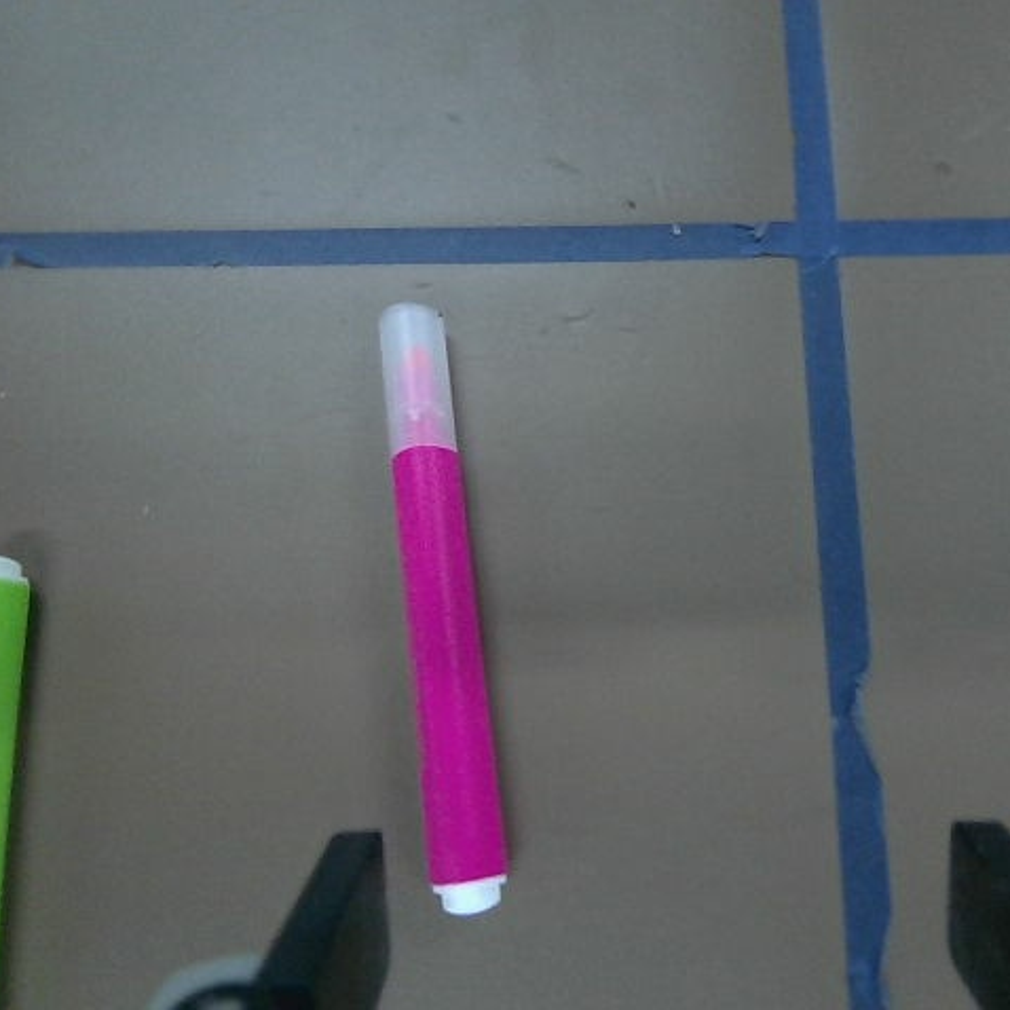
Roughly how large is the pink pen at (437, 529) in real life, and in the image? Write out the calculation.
Real size ≈ 13.5 cm
Endpoints: (417, 306), (472, 914)
Size in pixels = √((472 − 417)² + (914 − 306)²) = 610 px
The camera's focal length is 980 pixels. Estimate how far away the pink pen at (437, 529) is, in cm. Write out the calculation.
Depth = focal length × real size / size in pixels = 980 × 13.5 / 610 = 21.7 cm
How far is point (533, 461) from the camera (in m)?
0.231
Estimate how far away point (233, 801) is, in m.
0.213
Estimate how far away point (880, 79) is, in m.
0.256
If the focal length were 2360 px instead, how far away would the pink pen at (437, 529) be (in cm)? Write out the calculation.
Depth = focal length × real size / size in pixels = 2360 × 13.5 / 610 = 52.2 cm
